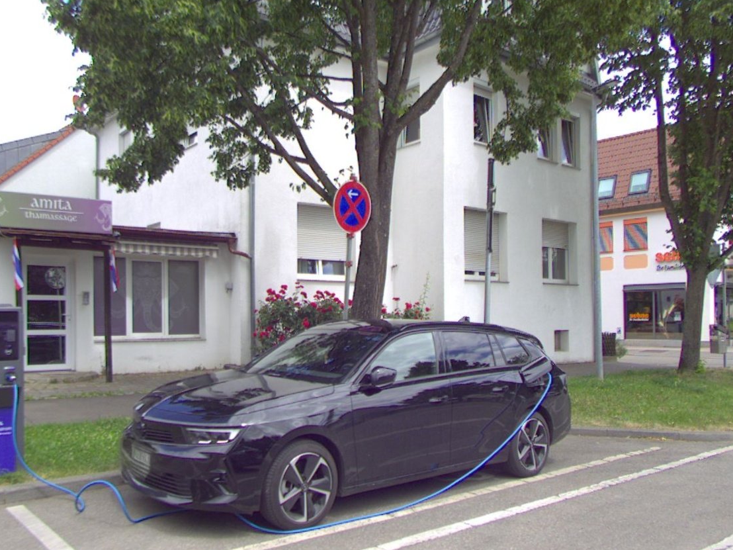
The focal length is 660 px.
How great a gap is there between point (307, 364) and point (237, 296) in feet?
25.4

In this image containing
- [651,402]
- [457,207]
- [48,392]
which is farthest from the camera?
[457,207]

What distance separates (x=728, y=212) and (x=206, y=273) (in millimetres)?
13862

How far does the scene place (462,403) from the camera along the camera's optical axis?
5748 mm

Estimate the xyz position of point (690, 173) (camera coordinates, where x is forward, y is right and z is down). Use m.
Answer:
(16.82, 7.60, -2.28)

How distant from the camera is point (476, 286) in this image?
53.6 feet

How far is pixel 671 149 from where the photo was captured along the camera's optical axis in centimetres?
1804

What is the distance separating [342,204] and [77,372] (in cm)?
663

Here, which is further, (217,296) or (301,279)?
(301,279)

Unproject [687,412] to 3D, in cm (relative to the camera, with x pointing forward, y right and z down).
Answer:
(976, 444, 187)

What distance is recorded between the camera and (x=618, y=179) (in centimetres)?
3743

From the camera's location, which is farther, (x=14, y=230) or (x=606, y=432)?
(x=14, y=230)

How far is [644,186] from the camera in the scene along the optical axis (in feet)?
119

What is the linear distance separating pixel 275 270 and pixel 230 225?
1.38 m

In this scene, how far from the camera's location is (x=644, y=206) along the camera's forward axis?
117 ft

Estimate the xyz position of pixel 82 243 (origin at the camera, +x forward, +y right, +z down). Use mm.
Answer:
(10928, -4931, -533)

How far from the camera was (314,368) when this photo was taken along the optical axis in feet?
21.4

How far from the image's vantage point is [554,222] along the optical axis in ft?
63.1

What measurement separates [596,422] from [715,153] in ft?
31.8

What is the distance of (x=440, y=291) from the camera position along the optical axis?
51.5 feet

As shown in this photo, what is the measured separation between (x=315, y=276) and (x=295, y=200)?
1774 millimetres

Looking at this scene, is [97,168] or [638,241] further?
[638,241]

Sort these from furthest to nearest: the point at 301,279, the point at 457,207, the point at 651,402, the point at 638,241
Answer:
the point at 638,241 > the point at 457,207 > the point at 301,279 > the point at 651,402
